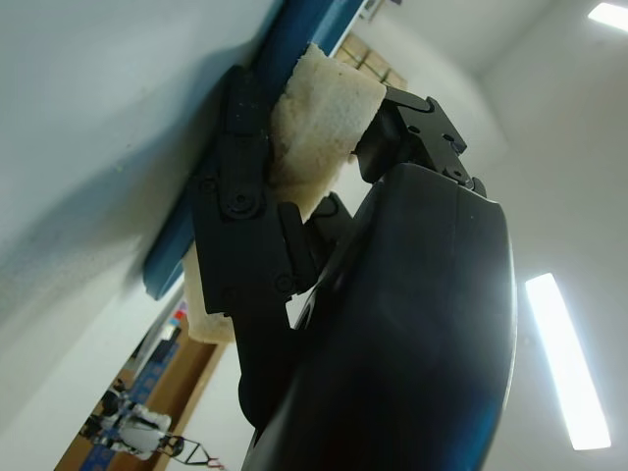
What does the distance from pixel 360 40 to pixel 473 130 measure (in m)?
1.747

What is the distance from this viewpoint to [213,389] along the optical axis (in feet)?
10.647

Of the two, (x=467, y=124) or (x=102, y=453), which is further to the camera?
(x=467, y=124)

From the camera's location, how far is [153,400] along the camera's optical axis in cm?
291.9

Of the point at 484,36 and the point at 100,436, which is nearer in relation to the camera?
the point at 100,436

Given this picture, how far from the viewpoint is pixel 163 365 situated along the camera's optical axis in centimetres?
310.8

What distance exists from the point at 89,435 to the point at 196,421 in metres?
1.192

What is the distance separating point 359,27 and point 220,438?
471.6cm

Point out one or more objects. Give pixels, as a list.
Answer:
- bread [311, 127]

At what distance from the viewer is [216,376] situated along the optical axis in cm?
331.7

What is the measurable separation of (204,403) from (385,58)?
4338 mm

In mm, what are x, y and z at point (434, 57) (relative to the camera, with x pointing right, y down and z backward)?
(1594, -2093, -3548)

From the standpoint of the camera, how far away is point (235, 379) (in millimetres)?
3411

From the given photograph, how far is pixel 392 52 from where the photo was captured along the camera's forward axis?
3425mm

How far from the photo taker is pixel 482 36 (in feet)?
11.760

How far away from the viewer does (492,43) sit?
3650 millimetres

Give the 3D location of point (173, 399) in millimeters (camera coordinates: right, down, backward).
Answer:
(-1327, 1740, -3006)
